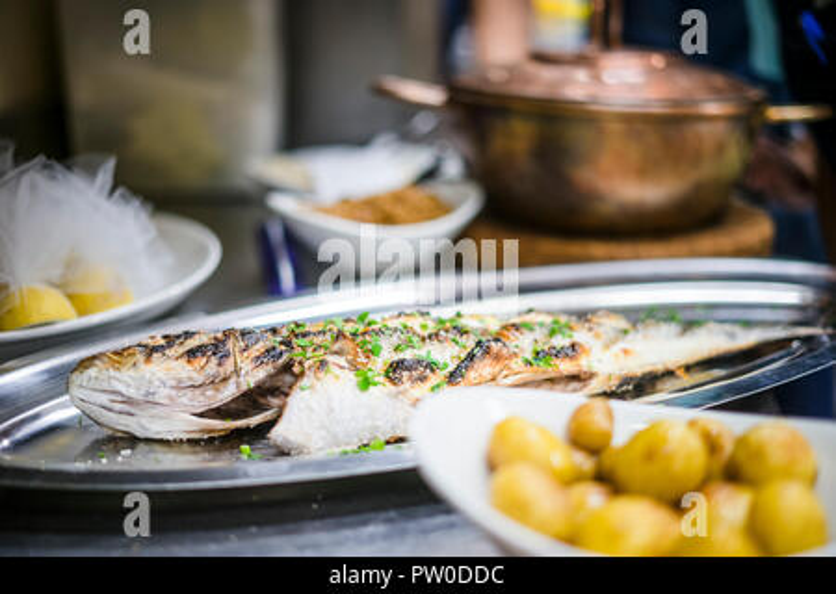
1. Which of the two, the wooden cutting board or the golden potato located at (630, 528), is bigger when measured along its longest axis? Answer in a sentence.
The bigger of the two, the wooden cutting board or the golden potato located at (630, 528), is the wooden cutting board.
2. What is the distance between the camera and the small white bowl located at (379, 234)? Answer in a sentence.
The small white bowl located at (379, 234) is at a depth of 0.903m.
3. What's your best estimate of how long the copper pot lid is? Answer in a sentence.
At full length, the copper pot lid measures close to 0.254m.
